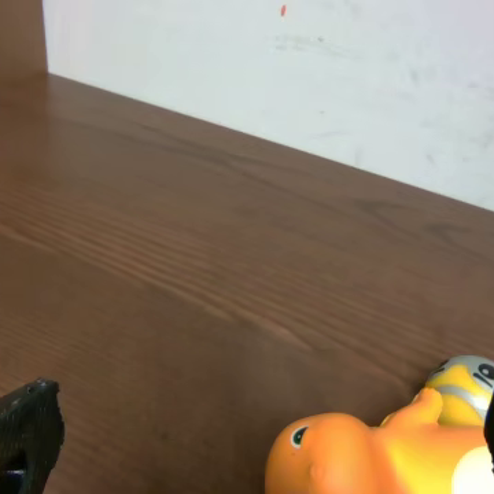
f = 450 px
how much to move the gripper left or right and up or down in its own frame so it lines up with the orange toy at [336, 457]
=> Right by 0.031 metres, down by 0.097 metres
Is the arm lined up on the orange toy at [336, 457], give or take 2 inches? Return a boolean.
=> False
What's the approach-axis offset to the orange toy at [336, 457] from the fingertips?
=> 0.065 metres
